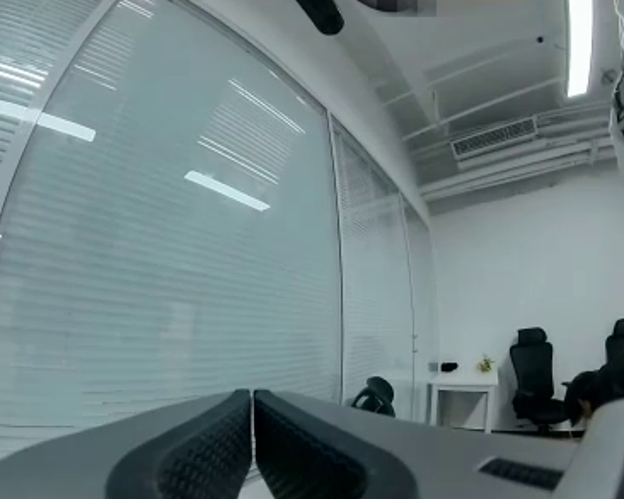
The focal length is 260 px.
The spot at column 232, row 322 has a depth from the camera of 59.8 centimetres.
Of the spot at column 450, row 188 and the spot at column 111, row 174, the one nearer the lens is the spot at column 111, row 174.
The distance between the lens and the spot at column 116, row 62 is 44.8 centimetres.
